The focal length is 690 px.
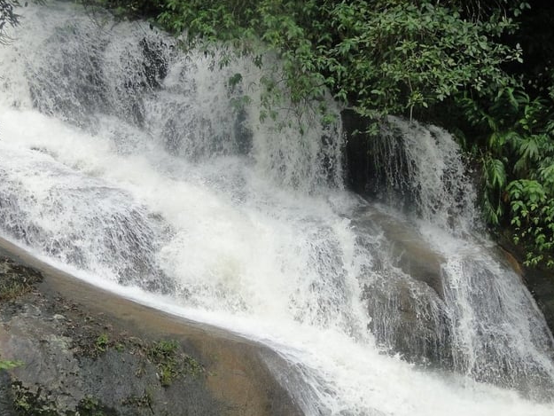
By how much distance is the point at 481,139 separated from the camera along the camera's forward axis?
37.0 feet

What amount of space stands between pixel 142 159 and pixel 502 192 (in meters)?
5.75

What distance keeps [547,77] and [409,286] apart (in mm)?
4852

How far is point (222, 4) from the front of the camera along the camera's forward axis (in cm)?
1079

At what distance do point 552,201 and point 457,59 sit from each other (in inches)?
106

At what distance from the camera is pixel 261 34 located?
36.8 ft

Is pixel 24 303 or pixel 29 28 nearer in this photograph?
pixel 24 303

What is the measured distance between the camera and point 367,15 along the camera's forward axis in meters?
10.7

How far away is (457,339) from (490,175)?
2.99m

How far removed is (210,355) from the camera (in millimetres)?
6857

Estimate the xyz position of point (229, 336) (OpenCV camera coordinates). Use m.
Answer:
(-0.50, 1.35, 7.30)

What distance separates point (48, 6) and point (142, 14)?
5.73 feet

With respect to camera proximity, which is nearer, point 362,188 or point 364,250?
point 364,250

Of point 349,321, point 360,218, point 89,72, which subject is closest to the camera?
point 349,321

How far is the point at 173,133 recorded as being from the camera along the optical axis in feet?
39.5

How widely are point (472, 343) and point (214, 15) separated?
6.21 metres

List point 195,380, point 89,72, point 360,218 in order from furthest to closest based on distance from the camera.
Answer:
point 89,72 → point 360,218 → point 195,380

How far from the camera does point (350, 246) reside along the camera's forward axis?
9680mm

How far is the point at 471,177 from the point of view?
10993mm

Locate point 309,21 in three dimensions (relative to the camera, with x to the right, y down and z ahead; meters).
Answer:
(0.53, -2.97, 11.07)

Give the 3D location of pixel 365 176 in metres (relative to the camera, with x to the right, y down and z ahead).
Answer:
(1.50, -0.54, 11.62)

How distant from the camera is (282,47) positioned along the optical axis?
1048cm

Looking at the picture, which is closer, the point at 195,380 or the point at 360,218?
the point at 195,380
